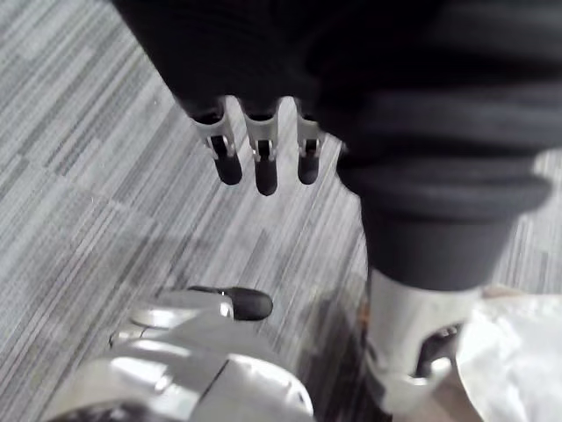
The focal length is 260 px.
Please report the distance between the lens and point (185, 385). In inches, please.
~6.9 in
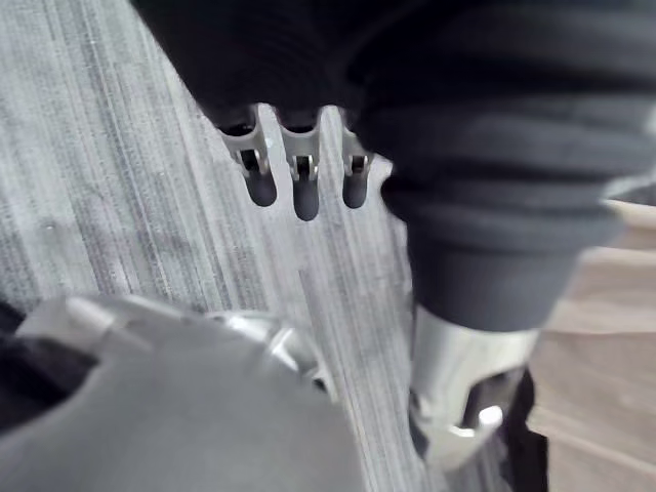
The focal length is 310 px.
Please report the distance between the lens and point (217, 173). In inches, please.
~21.2 in
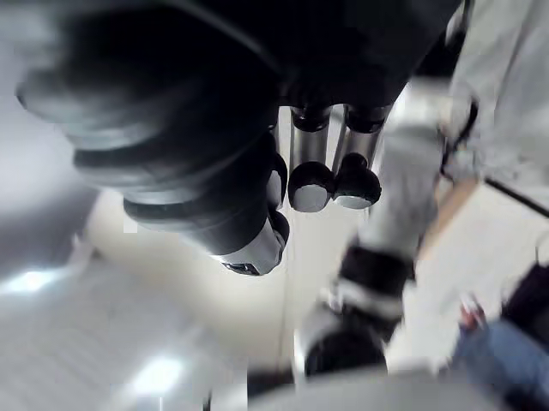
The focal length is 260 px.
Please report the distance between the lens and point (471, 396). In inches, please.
~7.6 in
